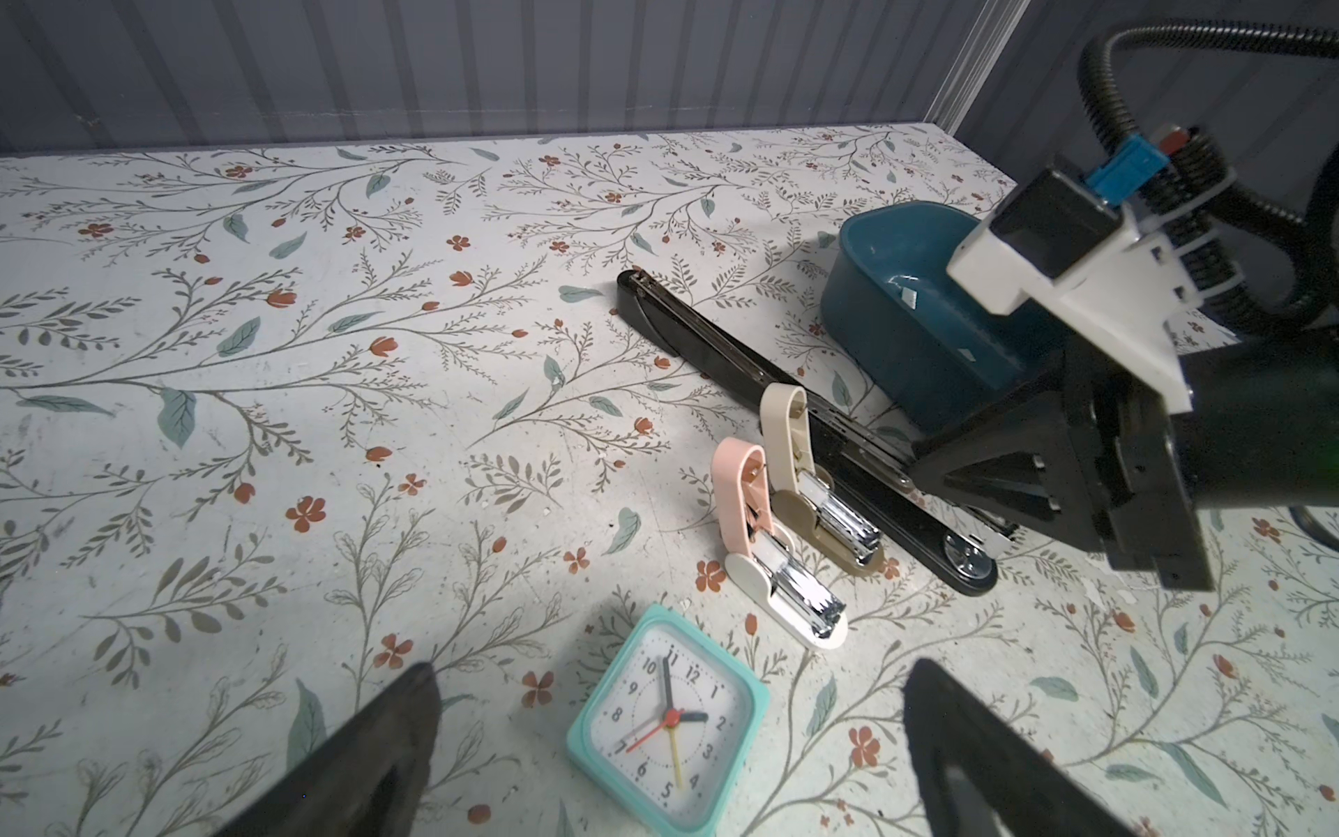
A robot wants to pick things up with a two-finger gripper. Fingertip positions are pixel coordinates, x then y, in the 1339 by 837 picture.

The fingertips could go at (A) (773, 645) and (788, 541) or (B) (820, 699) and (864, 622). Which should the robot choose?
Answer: A

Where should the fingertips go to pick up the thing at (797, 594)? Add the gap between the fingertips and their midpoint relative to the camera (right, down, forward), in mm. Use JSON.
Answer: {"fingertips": [[720, 544], [776, 481]], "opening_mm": 45, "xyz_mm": [37, 41, 222]}

